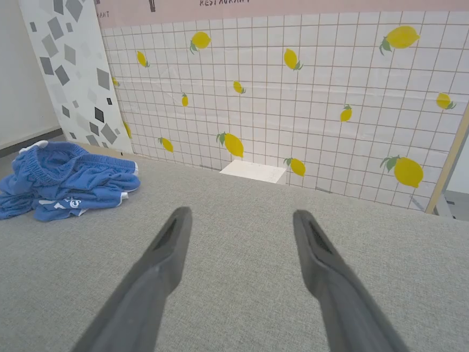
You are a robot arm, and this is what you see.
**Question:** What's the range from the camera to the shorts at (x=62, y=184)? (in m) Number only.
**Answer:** 0.355

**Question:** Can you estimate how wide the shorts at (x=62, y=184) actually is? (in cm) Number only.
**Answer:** 11.4

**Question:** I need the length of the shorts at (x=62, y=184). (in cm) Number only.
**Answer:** 20.2

